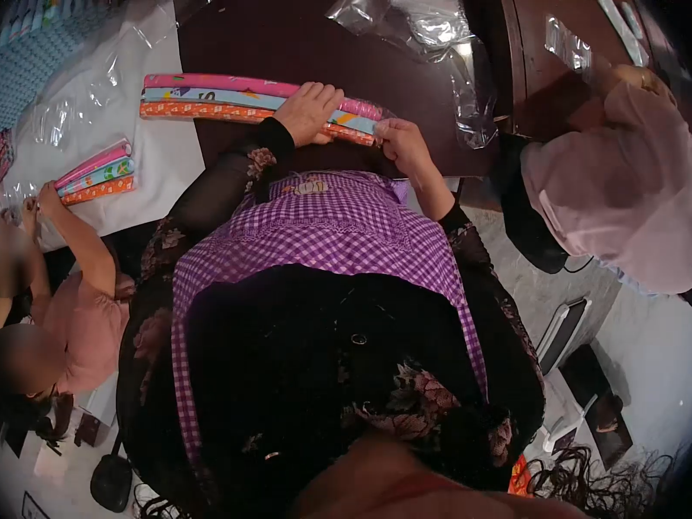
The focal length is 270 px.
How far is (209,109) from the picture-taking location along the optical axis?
36.6 cm

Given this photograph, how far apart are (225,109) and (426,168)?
35.3 cm

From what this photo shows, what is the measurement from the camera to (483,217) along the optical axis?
139.3 centimetres

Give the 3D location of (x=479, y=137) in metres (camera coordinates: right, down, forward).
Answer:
(0.278, -0.248, 0.454)

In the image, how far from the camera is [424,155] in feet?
1.291

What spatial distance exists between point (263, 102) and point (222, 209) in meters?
0.234

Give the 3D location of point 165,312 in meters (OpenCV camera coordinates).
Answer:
(-0.147, 0.044, 0.179)

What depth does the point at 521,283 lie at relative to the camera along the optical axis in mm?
1683

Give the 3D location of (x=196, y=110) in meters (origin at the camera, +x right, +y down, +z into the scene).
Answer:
(-0.261, -0.269, 0.364)

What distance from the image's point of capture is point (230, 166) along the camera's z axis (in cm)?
31.9

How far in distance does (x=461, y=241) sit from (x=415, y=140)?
177mm

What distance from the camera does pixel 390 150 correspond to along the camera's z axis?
0.428m

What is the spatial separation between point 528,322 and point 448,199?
227.9 cm

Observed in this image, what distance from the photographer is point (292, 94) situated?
1.227ft

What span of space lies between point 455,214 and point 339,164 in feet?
6.852

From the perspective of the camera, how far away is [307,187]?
369mm

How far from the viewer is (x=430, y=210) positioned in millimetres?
403
